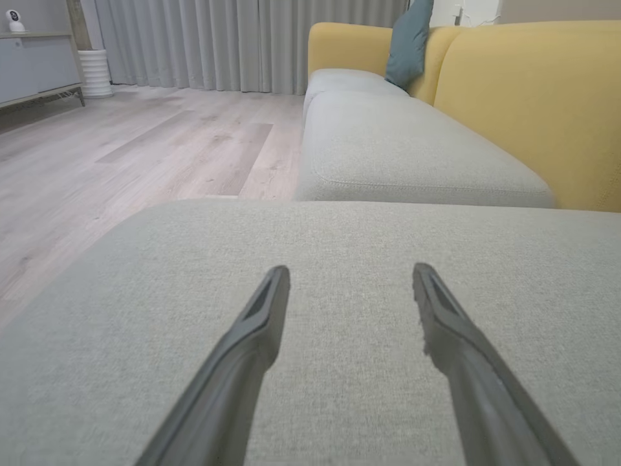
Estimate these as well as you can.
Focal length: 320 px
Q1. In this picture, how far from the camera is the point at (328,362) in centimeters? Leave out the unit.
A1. 21.9

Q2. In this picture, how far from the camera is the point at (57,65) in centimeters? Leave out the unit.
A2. 232.7

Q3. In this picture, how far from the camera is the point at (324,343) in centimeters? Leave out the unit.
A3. 23.1

